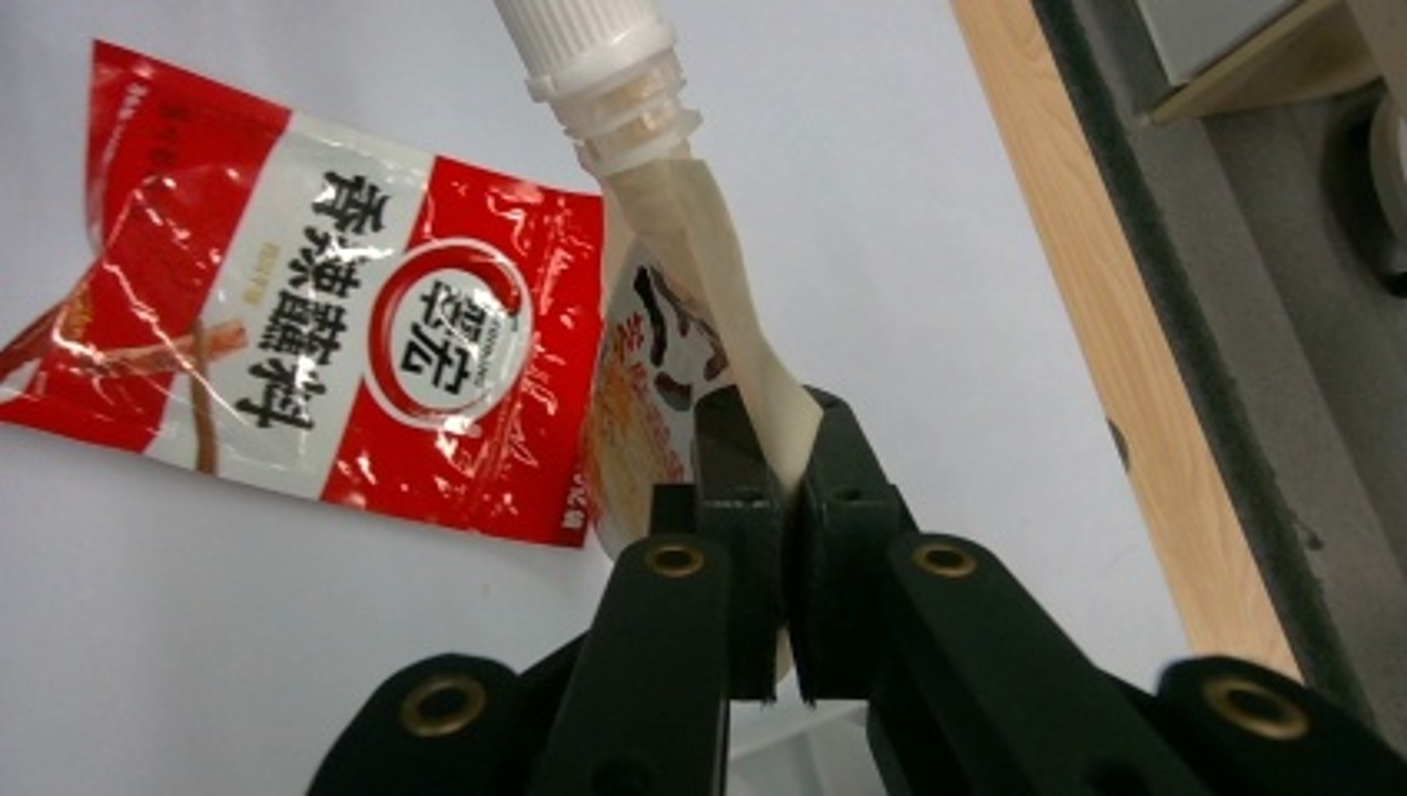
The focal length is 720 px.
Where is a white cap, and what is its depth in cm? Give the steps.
Pixel: (582, 41)
Opposite edges: (519, 51), (662, 51)
Size in the image = 662 - 519 = 143 px
Real size ≈ 1.6 cm
Distance from the camera = focal length * real size / size in the image = 720 * 1.6 / 143 = 8.1 cm
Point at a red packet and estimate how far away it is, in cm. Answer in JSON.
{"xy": [320, 336], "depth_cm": 28.2}
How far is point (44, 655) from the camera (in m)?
0.240
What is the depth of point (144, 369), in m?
0.250
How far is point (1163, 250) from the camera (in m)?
1.286
